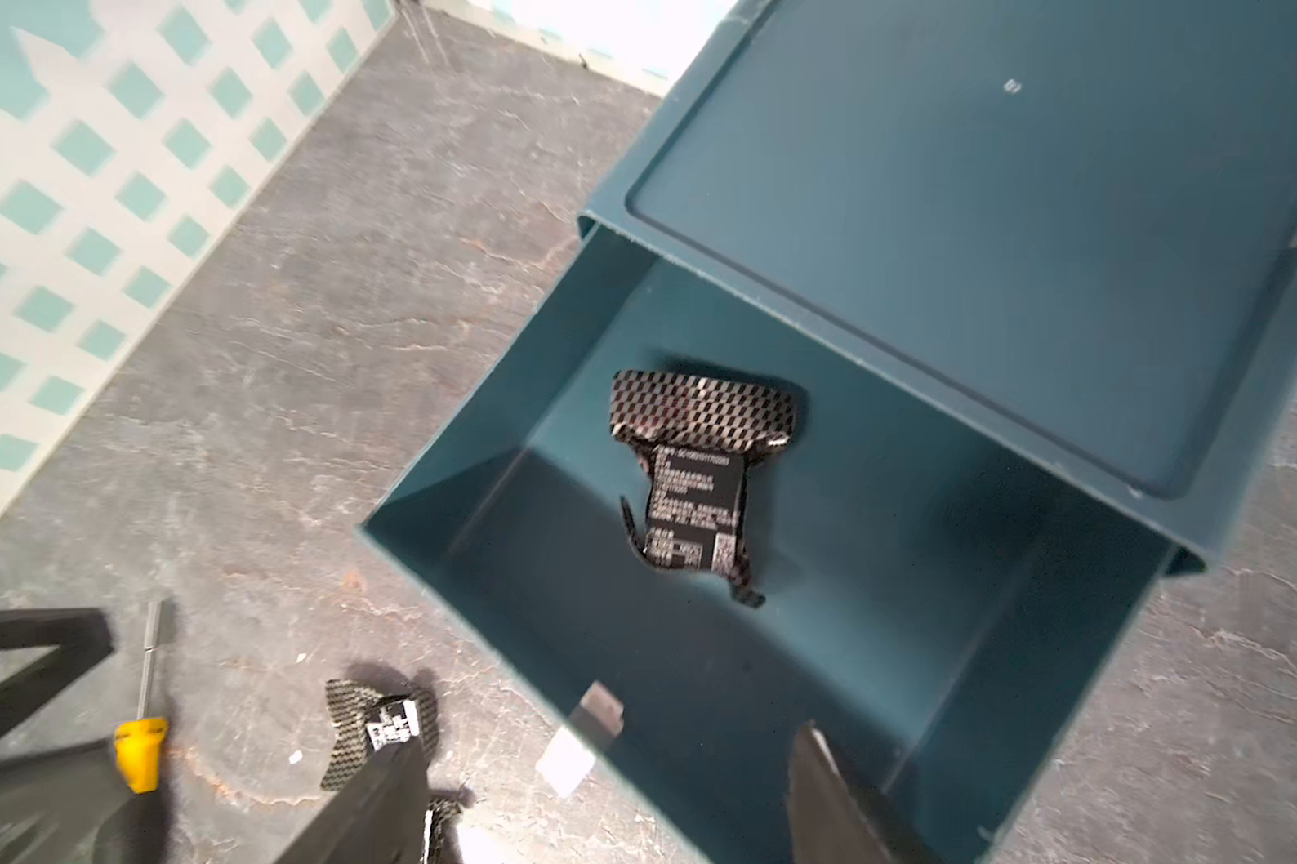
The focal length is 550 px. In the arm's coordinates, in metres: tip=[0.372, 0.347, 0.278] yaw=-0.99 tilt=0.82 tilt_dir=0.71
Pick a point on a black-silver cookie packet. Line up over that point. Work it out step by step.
Black-silver cookie packet: at (700, 430)
Where the gripper would land: (656, 715)
Error right in the picture ≈ 0.025 m
Error up in the picture ≈ 0.102 m
Picture right, in the arm's axes = (cos(yaw), sin(yaw)) = (cos(-0.99), sin(-0.99)) = (0.549, -0.836)
Picture up, in the arm's axes = (-sin(yaw), cos(yaw)) = (0.836, 0.549)
Move = error right × picture right + error up × picture up = 0.025 × (0.549, -0.836) + 0.102 × (0.836, 0.549) = (0.099, 0.035) m
Goal = tip + move = (0.372, 0.347) + (0.099, 0.035) = (0.471, 0.382) m
Distance to move = √(0.099² + 0.035²) = 0.105 m
Lined up to begin with (within 0.02 m)? 0.105 ≥ 0.02, so no
